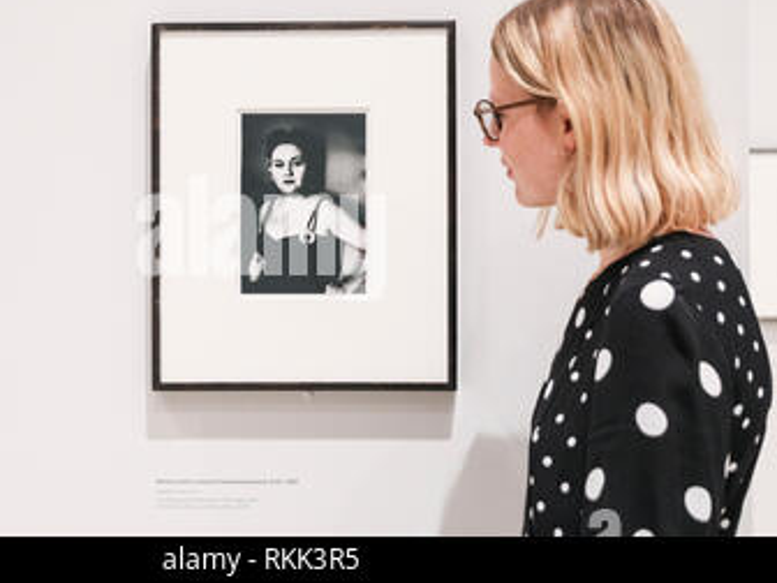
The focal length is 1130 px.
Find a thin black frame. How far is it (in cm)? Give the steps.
Location: (452, 197)
Opposite edges: (294, 21), (317, 387)
Size in pixels = sqrt((317 - 294)^2 + (387 - 21)^2) = 367 px
True size: about 47.3 cm
Depth = focal length * true size / size in pixels = 1130 * 47.3 / 367 = 145.6 cm
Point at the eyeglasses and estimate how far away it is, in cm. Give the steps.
Location: (498, 114)
Opposite edges: (479, 121), (553, 98)
Size in pixels = sqrt((553 - 479)^2 + (121 - 98)^2) = 77 px
True size: about 9.0 cm
Depth = focal length * true size / size in pixels = 1130 * 9.0 / 77 = 132.1 cm
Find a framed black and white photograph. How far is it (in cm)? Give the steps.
Location: (306, 207)
Opposite edges: (301, 387), (306, 26)
Size in pixels = sqrt((306 - 301)^2 + (387 - 26)^2) = 361 px
True size: about 46.8 cm
Depth = focal length * true size / size in pixels = 1130 * 46.8 / 361 = 146.5 cm
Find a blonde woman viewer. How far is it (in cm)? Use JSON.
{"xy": [655, 274], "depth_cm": 109.6}
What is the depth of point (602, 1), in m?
1.164
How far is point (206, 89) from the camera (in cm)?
145.8
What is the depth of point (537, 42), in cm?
117.1
